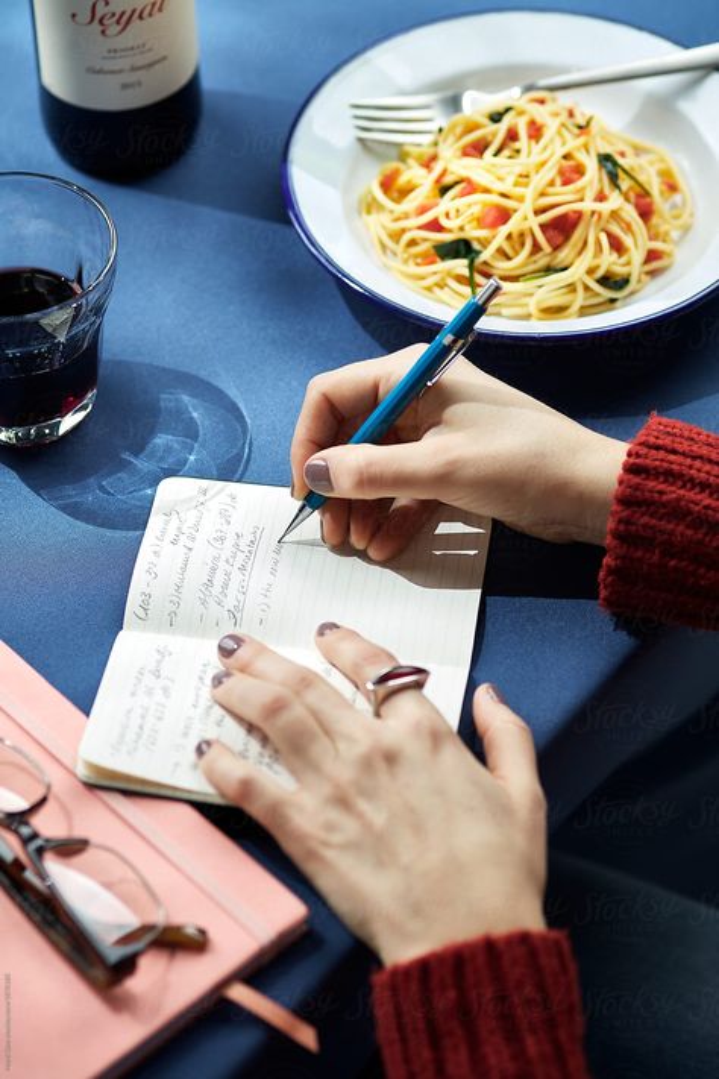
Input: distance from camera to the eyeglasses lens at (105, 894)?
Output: around 25.8 in
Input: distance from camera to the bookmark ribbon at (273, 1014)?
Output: around 25.4 in
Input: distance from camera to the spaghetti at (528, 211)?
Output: around 34.0 in
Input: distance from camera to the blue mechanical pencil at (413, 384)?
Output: around 29.5 in
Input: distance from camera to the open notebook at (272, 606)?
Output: around 29.3 in
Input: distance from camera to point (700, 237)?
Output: around 34.7 in
